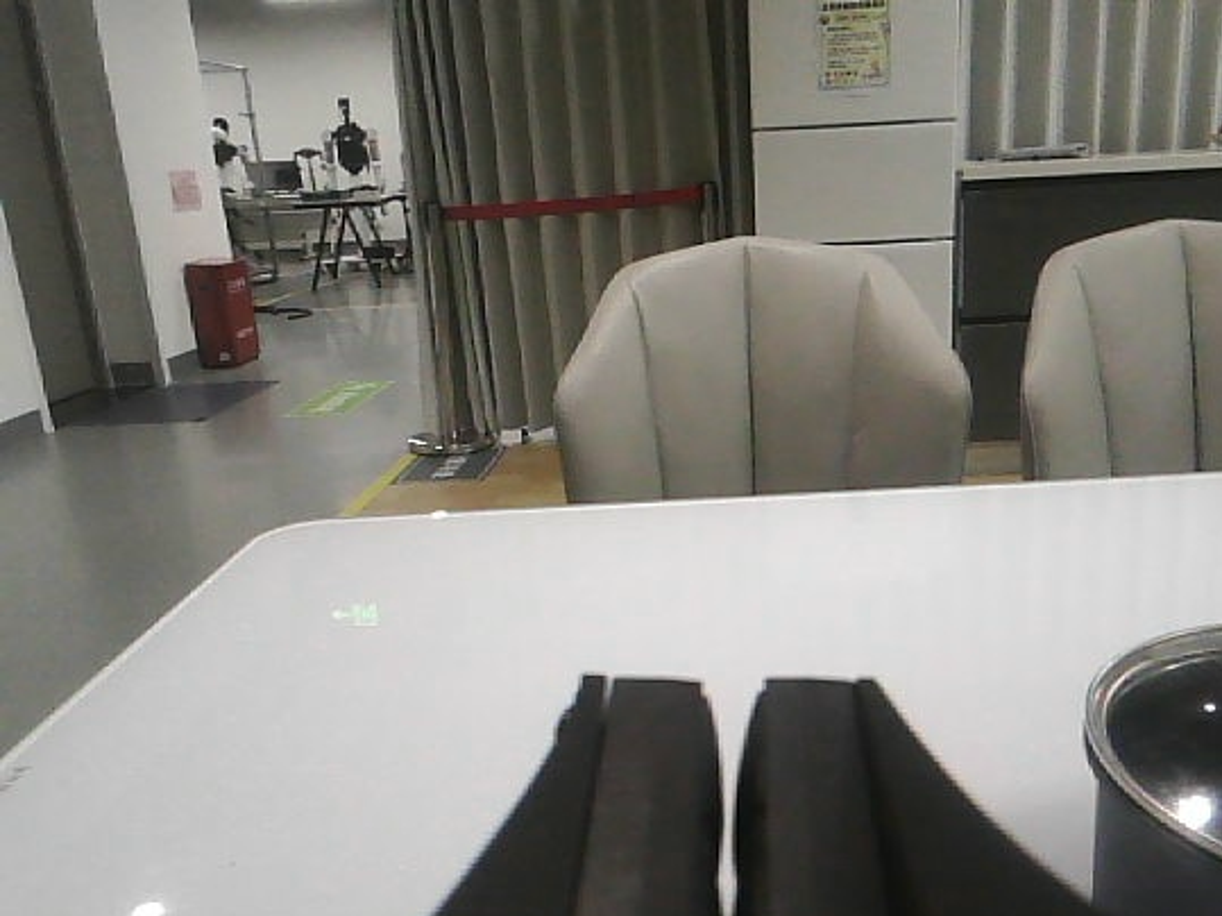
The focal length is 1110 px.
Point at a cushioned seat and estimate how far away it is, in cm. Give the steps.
Position in the image: (742, 363)
Edge pixels: (563, 375), (955, 356)
Span in pixels = √((955 - 563)² + (375 - 356)²) = 392 px
Real span ≈ 42.0 cm
Depth = focal length × real span / span in pixels = 1110 × 42.0 / 392 = 118.9 cm
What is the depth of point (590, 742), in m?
0.104
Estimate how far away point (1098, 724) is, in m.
0.357
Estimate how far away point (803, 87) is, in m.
2.643
